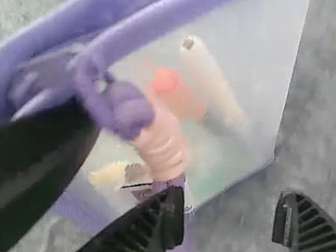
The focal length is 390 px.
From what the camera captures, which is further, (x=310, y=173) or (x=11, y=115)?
(x=310, y=173)

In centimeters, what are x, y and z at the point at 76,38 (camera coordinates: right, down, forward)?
(-2.4, -2.3, 10.7)

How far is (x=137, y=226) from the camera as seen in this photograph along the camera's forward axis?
0.355 feet

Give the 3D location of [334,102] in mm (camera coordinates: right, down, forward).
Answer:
(142, -21, 320)

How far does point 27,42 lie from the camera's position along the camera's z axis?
4.02 inches

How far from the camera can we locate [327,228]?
0.347 ft

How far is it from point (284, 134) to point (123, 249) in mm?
240

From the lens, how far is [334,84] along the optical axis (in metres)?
0.32

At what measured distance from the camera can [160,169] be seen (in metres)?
0.13

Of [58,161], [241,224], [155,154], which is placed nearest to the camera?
[58,161]

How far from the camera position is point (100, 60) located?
10.4 centimetres

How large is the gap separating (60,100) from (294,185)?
0.780 ft

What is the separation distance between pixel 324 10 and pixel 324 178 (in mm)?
157

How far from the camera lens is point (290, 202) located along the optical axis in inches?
4.74

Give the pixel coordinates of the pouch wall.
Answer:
[235, 102]

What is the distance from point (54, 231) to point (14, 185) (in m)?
0.22

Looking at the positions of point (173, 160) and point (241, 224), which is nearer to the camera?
point (173, 160)

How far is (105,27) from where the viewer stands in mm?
110
